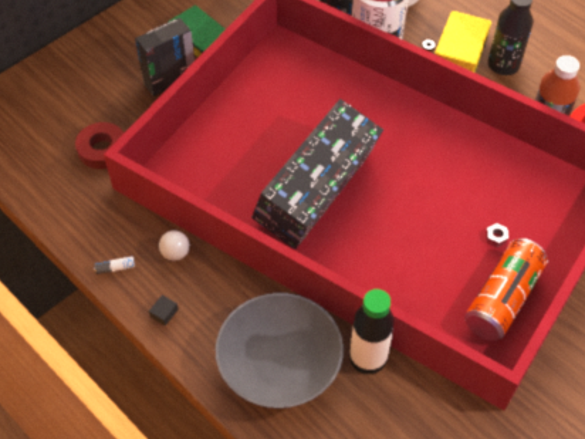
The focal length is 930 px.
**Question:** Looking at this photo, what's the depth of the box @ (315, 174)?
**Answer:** 4.0 feet

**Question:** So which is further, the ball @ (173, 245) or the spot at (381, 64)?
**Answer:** the spot at (381, 64)

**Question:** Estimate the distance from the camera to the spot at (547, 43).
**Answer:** 4.8 feet

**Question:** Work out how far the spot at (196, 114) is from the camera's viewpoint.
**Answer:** 4.5 feet

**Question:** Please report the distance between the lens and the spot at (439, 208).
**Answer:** 4.2 feet

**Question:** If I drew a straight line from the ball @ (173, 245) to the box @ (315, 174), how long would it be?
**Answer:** 0.7 feet

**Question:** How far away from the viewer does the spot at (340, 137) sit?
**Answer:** 4.1 feet

